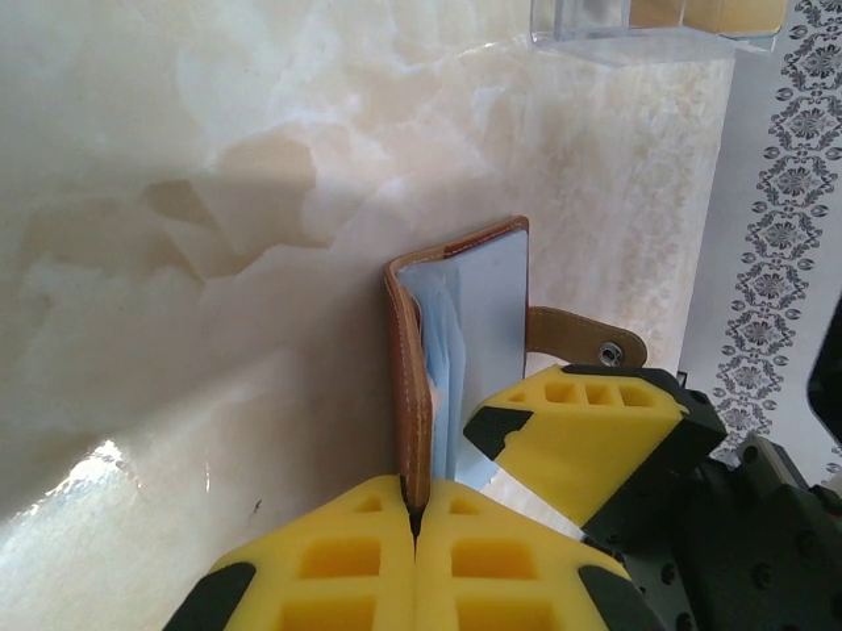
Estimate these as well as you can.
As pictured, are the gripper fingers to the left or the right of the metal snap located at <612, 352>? Left
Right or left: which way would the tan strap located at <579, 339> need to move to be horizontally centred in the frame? Left
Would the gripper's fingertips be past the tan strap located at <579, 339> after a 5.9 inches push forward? Yes
